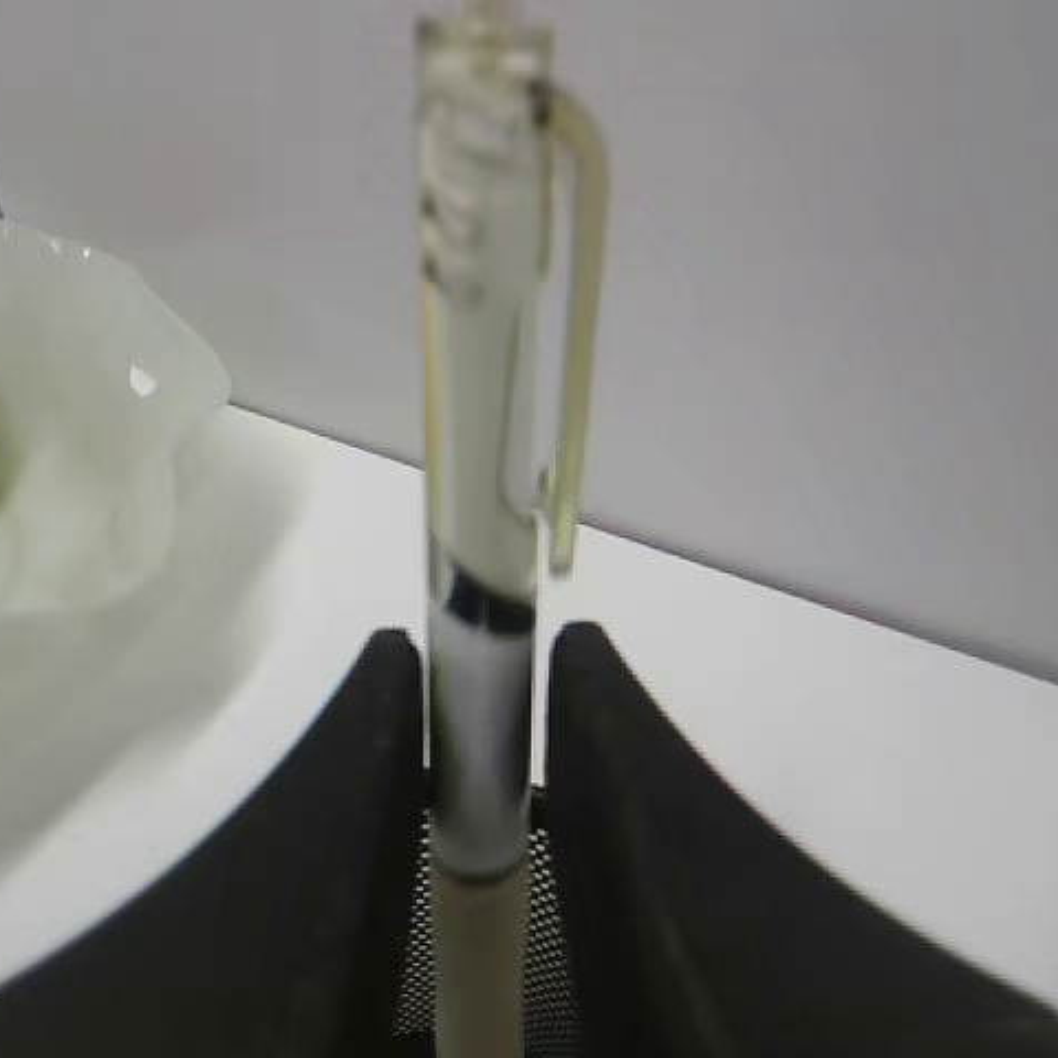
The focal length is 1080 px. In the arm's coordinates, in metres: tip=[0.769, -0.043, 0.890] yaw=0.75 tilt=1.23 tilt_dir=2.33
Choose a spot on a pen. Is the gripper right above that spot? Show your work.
Pen: at (488, 554)
Where the gripper would land: (490, 715)
Error right in the image ≈ 0.000 m
Error up in the image ≈ 0.000 m
Image right, in the arm's axes = (cos(yaw), sin(yaw)) = (cos(0.75), sin(0.75)) = (0.732, 0.682)
Image up, in the arm's axes = (-sin(yaw), cos(yaw)) = (-0.682, 0.732)
Move = error right * image right + error up * image up = 0.000 * (0.732, 0.682) + 0.000 * (-0.682, 0.732) = (0.000, 0.000) m
Goal = tip + move = (0.769, -0.043) + (0.000, 0.000) = (0.769, -0.043) m
Distance to move = sqrt(0.000^2 + 0.000^2) = 0.000 m
Lined up (within 0.02 m)? 0.000 < 0.02, so yes
